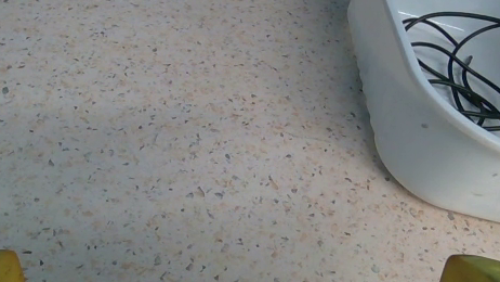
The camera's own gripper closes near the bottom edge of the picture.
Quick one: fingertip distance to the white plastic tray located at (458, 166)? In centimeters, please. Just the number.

15.3

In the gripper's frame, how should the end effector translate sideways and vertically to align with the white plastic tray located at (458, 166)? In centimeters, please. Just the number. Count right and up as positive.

(10.8, -3.6)

